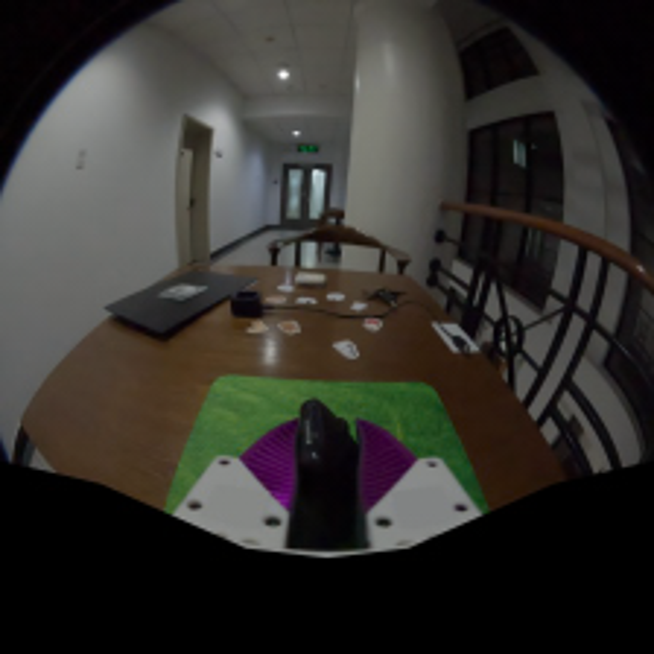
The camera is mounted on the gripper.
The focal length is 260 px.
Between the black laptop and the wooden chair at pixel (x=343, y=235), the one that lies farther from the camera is the wooden chair.
